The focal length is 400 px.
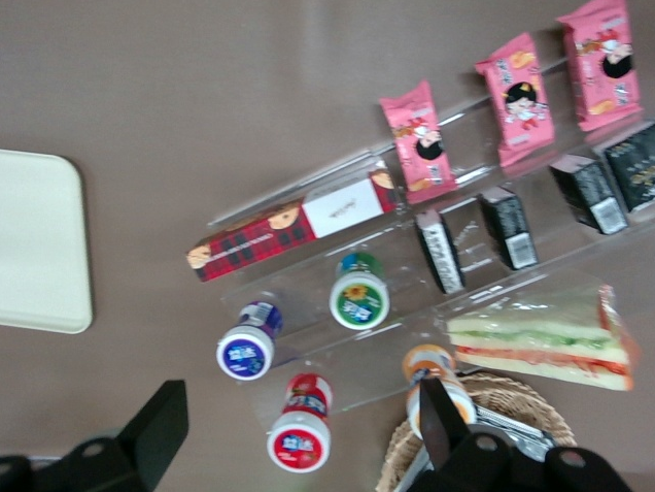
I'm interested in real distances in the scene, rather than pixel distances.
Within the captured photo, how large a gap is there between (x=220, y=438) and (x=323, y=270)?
14.09 inches

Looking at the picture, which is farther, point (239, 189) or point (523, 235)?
point (239, 189)

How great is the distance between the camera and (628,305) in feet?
1.74

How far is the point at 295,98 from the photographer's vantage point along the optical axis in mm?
491

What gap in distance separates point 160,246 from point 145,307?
10.2cm

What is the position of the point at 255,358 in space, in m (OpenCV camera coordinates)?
(-0.073, 0.114, 0.403)

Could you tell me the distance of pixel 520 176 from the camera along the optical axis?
479mm

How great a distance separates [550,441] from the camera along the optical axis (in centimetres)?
51.6

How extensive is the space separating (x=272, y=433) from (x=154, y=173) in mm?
367

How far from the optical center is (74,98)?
513 mm

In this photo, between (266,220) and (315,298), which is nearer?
(266,220)

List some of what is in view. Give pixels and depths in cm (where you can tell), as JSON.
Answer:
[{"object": "sandwich", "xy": [544, 338], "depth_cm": 31.6}, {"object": "wicker basket", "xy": [491, 411]}]

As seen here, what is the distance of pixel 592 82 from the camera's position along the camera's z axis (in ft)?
1.31

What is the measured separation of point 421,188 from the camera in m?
0.45

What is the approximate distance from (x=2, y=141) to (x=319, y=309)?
485mm

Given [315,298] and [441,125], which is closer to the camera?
[441,125]

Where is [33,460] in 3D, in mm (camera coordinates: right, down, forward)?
(-509, 371, 687)

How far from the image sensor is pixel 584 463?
85mm
